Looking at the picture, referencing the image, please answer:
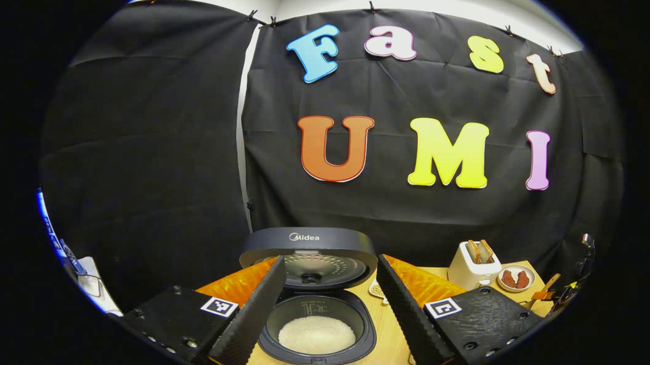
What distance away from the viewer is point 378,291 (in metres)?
0.50

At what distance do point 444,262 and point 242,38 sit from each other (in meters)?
1.49

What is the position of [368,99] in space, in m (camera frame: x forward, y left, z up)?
(0.691, -0.166, 0.367)

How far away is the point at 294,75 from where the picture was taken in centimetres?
75.0

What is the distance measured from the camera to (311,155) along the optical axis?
0.79 meters

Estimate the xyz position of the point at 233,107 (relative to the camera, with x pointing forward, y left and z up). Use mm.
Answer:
(740, 409, 366)

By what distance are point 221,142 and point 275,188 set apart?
1.071ft

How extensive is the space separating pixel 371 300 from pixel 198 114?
0.94 meters

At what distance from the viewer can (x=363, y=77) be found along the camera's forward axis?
0.67m

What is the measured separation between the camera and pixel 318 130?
76.9cm

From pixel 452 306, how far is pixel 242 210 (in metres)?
0.92

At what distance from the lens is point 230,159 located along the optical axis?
782 millimetres

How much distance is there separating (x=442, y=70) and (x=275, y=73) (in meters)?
0.73

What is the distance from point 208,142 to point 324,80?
55.8 cm

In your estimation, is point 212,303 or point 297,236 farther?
point 297,236

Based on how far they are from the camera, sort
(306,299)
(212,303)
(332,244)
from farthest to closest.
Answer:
(306,299)
(332,244)
(212,303)

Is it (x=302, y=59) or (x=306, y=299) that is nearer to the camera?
(x=306, y=299)

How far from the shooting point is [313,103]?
757 millimetres

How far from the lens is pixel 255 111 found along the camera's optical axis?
80.4cm

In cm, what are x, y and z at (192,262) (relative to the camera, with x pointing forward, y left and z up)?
(62.4, 56.3, -38.4)

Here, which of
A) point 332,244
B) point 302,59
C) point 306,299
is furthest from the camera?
point 302,59

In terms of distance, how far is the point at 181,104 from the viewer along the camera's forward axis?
53.1 cm

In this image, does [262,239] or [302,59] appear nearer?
[262,239]
